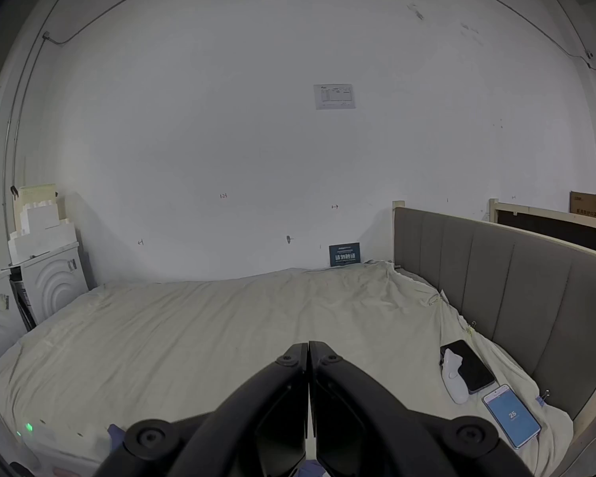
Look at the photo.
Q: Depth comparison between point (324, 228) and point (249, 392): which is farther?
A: point (324, 228)
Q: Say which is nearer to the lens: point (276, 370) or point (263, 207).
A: point (276, 370)
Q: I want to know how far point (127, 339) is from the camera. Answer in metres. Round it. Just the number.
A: 0.6
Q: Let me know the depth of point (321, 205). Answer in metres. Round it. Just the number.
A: 1.2
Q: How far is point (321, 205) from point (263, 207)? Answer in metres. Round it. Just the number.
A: 0.3
